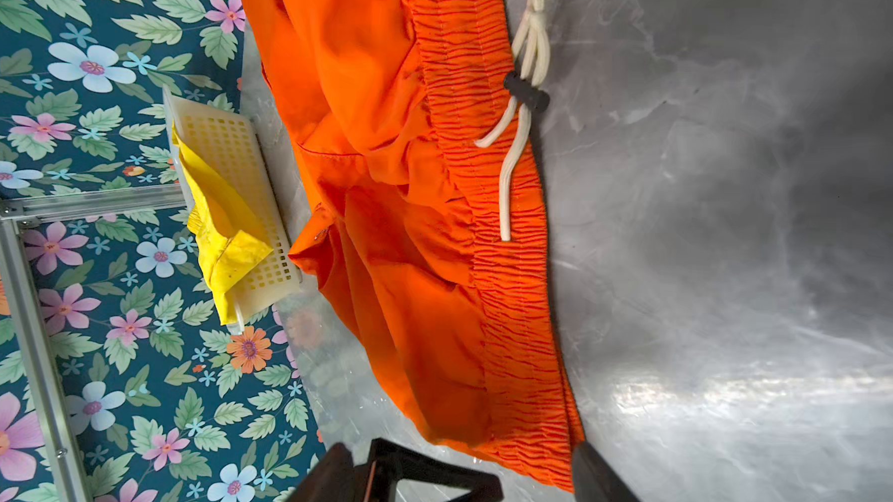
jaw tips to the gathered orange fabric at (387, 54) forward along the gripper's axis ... 16.3cm
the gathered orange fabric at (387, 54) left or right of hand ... Left
